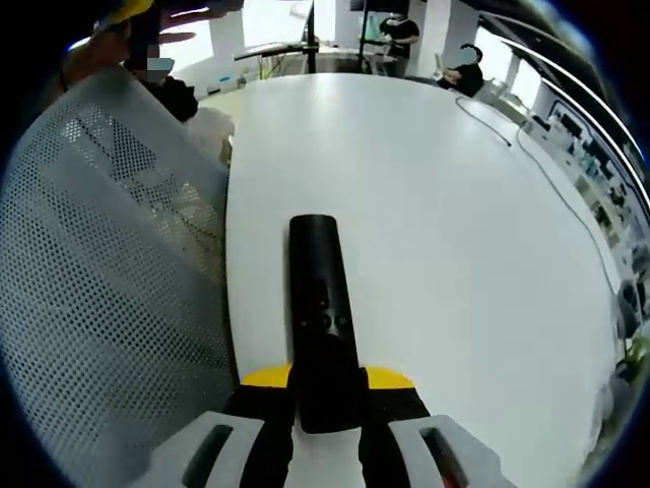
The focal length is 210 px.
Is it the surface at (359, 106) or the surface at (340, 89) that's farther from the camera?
Probably the surface at (340, 89).
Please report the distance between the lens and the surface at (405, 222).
It's about 186 mm away.
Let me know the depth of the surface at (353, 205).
The depth is 193 mm.
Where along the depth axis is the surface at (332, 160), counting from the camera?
Approximately 230 mm.
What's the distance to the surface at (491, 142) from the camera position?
321 mm from the camera.
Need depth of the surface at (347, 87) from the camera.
I'd estimate 412 mm.
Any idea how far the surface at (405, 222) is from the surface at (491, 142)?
Around 408 mm.
